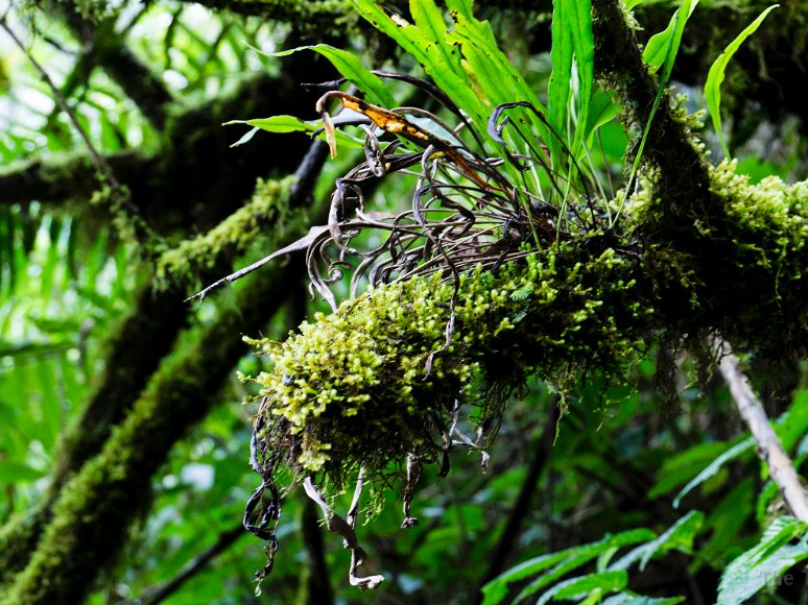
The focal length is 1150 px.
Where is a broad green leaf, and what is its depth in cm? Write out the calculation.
Position in the image: (720, 75)
Opposite edges: (725, 156), (774, 4)
Apparent span = √((774 − 725)² + (156 − 4)²) = 160 px
True span ≈ 13.8 cm
Depth = focal length × true span ÷ apparent span = 1150 × 13.8 ÷ 160 = 99.2 cm
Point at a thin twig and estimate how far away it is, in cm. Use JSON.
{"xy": [766, 439], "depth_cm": 137.5}
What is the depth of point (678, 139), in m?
0.973
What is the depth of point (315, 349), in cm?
86.5
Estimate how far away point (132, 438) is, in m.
1.759
